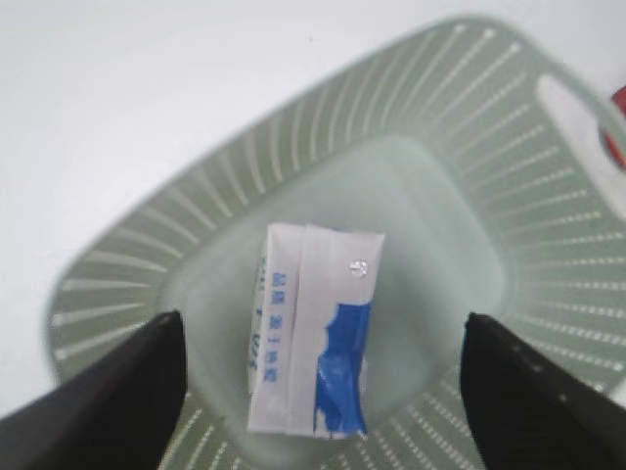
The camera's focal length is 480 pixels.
Input: Depth of the surface at column 593, row 404 from the viewer?
Output: It's about 3.1 inches away.
Input: Range to the walls near column 509, row 196?
Output: Approximately 9.8 inches.
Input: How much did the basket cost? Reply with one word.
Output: Unknown
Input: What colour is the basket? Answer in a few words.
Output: Pale greyish green
Input: Tell me the distance from the camera to the pale green perforated plastic basket near column 489, row 158.
Output: Depth: 9.7 inches.
Input: i need the depth for the surface at column 265, row 100
Output: Roughly 10.3 inches from the viewpoint.
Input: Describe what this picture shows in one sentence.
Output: A small white and blue rectangular item with printed writing lies in a pale green slotted basket on a white surface, with two dark gripper tips in the lower corners.
